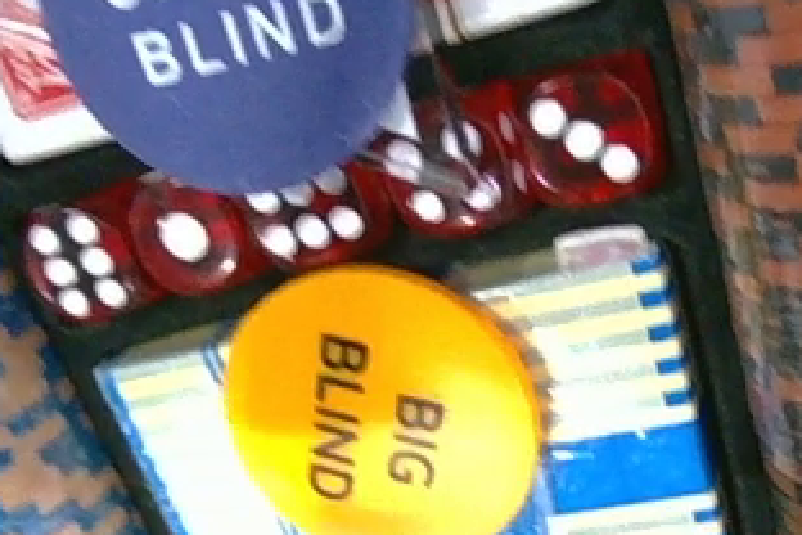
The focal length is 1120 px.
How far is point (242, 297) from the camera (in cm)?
17.3
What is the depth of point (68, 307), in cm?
16.8
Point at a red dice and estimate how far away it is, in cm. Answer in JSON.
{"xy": [194, 245], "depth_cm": 16.1}
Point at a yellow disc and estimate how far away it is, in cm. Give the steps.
Pixel: (384, 389)
Edges: (227, 414), (541, 414)
Span in the image = 541 - 227 = 314 px
Actual span ≈ 4.8 cm
Depth = focal length × actual span / span in the image = 1120 × 4.8 / 314 = 17.1 cm
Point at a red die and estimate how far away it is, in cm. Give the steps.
Pixel: (587, 117)
Edges: (520, 151), (658, 117)
Span in the image = √((658 - 520)² + (151 - 117)²) = 142 px
Actual span ≈ 1.8 cm
Depth = focal length × actual span / span in the image = 1120 × 1.8 / 142 = 14.2 cm
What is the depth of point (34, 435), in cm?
17.4
